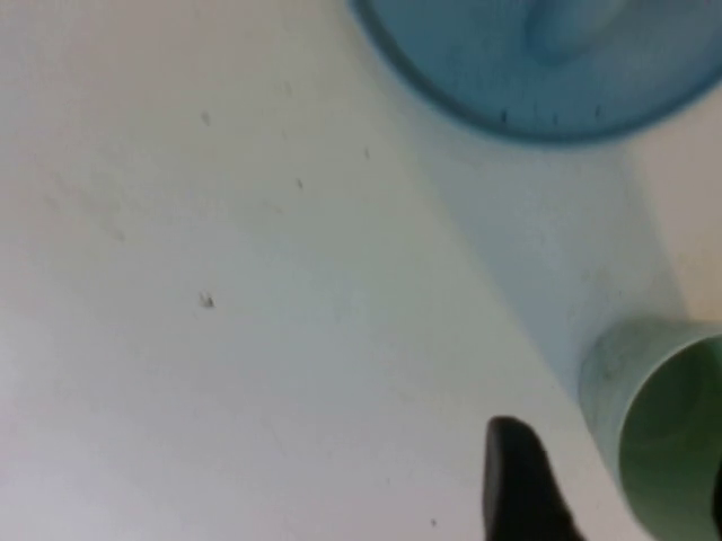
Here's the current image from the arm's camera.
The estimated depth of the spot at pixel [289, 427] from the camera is 31 centimeters.
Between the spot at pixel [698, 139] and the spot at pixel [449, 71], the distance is 11 centimeters.
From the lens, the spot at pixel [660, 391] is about 30 centimeters away.
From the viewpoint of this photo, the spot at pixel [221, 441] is 31 centimeters away.
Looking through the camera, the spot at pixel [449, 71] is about 28 centimeters away.
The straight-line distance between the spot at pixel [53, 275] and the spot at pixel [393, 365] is 16 centimeters.
